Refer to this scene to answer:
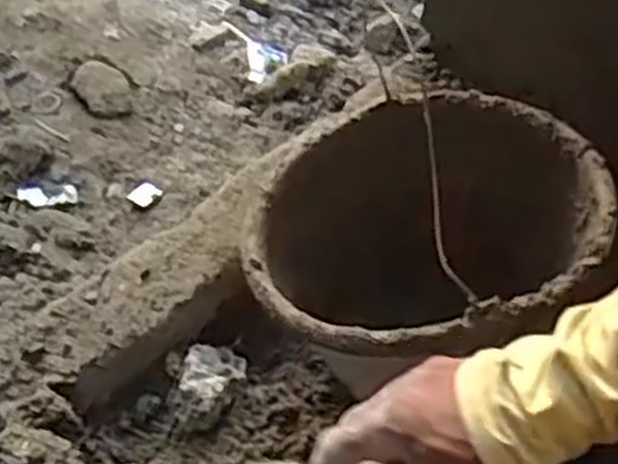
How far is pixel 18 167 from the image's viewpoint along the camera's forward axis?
0.948m

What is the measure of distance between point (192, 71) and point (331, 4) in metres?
0.261

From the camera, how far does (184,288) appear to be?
0.812m

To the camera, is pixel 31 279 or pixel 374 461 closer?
pixel 374 461

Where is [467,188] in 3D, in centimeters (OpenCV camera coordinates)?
(14.4, -4.0, 80.4)

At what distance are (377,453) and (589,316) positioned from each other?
0.140 m

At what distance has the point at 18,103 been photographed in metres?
1.014

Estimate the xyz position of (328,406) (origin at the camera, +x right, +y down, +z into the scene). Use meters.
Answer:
(0.018, 0.159, 0.809)

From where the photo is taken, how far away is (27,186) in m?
0.939

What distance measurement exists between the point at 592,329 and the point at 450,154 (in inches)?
13.83

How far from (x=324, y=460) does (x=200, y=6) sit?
0.812 m

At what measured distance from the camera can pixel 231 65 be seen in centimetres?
108.8

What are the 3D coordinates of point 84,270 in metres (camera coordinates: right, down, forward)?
(-0.220, 0.037, 0.876)

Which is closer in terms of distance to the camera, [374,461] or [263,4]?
[374,461]

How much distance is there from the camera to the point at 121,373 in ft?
2.569

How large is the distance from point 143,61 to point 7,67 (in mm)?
154

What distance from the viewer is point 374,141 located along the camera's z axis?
0.782m

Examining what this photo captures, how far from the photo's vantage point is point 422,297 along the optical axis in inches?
34.53

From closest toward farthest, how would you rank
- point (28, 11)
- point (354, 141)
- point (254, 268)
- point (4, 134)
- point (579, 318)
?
1. point (579, 318)
2. point (254, 268)
3. point (354, 141)
4. point (4, 134)
5. point (28, 11)

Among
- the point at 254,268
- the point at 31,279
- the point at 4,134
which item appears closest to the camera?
the point at 254,268

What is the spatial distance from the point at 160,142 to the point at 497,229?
1.335 feet

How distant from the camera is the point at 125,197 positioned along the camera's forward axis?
0.950 m
